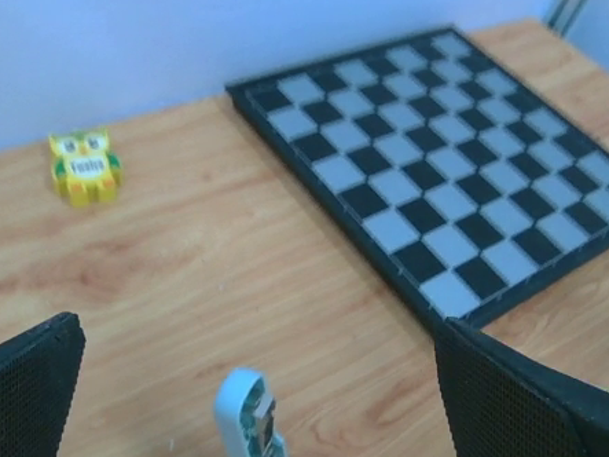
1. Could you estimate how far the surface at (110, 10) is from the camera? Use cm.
46.0 cm
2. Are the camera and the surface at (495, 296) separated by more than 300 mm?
Yes
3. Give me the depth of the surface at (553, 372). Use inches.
4.2 in
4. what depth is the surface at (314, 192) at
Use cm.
50.7 cm
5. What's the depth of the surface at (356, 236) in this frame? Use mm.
481 mm
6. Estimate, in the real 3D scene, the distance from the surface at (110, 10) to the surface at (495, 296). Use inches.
14.7 in
